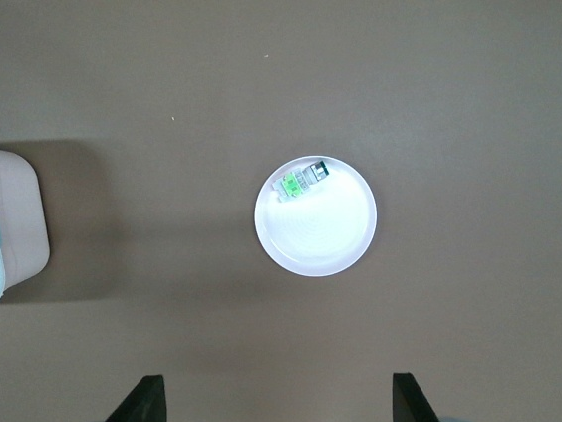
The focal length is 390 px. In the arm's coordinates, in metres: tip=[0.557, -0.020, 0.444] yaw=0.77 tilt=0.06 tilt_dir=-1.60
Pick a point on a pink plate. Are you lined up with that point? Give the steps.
Pink plate: pixel (322, 239)
Where the gripper would land: (306, 234)
Offset right in the picture ≈ 0.024 m
Offset up in the picture ≈ -0.010 m
Picture right, in the arm's axes = (cos(yaw), sin(yaw)) = (cos(0.77), sin(0.77)) = (0.718, 0.696)
Picture up, in the arm's axes = (-sin(yaw), cos(yaw)) = (-0.696, 0.718)
Move = offset right × picture right + offset up × picture up = 0.024 × (0.718, 0.696) + (-0.010) × (-0.696, 0.718) = (0.024, 0.010) m
New position = tip + move = (0.557, -0.020) + (0.024, 0.010) = (0.581, -0.010) m
Distance to move = √(0.024² + 0.010²) = 0.026 m
Lined up (within 0.02 m)? 0.026 ≥ 0.02, so no
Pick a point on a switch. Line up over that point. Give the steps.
Switch: pixel (302, 180)
Where the gripper would land: (306, 234)
Offset right in the picture ≈ -0.005 m
Offset up in the picture ≈ 0.084 m
Picture right, in the arm's axes = (cos(yaw), sin(yaw)) = (cos(0.77), sin(0.77)) = (0.718, 0.696)
Picture up, in the arm's axes = (-sin(yaw), cos(yaw)) = (-0.696, 0.718)
Move = offset right × picture right + offset up × picture up = -0.005 × (0.718, 0.696) + 0.084 × (-0.696, 0.718) = (-0.062, 0.057) m
New position = tip + move = (0.557, -0.020) + (-0.062, 0.057) = (0.495, 0.037) m
Distance to move = √((-0.062)² + 0.057²) = 0.084 m
Lined up already (within 0.02 m)? 0.084 ≥ 0.02, so no
